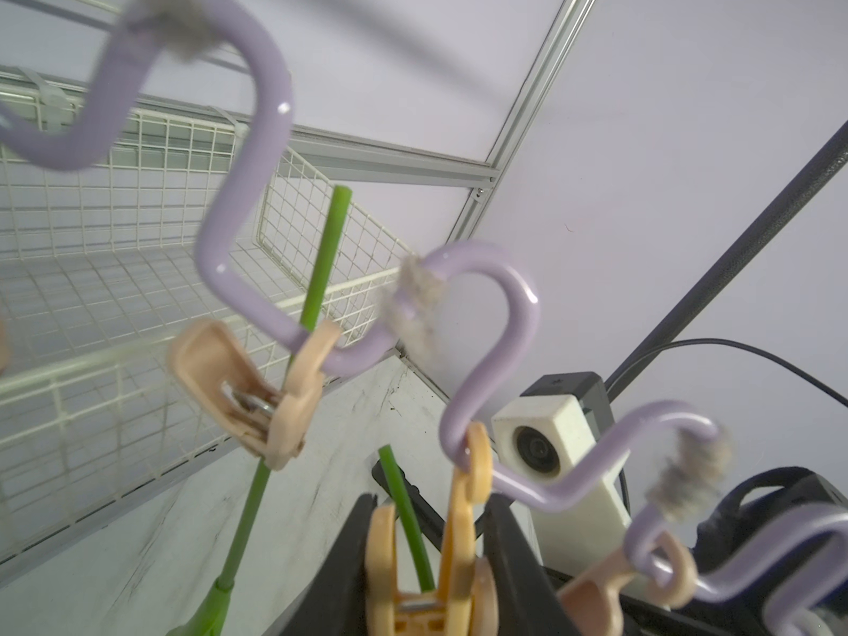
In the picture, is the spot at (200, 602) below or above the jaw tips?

below

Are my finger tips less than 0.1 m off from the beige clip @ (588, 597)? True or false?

true

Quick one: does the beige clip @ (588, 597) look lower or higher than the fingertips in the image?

lower

